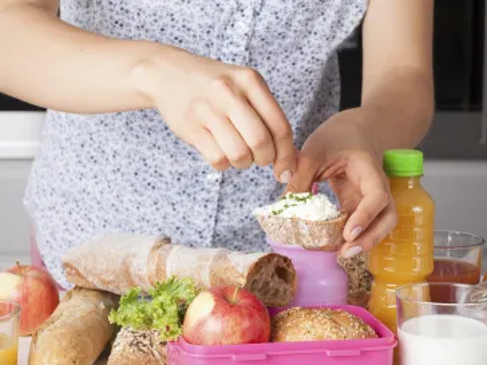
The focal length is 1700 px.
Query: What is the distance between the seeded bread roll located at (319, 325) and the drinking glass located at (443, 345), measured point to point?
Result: Around 0.10 m.
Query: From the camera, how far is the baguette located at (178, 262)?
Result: Around 1.45 m.
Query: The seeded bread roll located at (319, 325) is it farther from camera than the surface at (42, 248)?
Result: No.
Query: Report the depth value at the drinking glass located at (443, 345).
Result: Around 1.30 m.
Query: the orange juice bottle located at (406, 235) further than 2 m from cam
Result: No.
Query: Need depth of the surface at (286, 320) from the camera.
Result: Around 1.32 m.
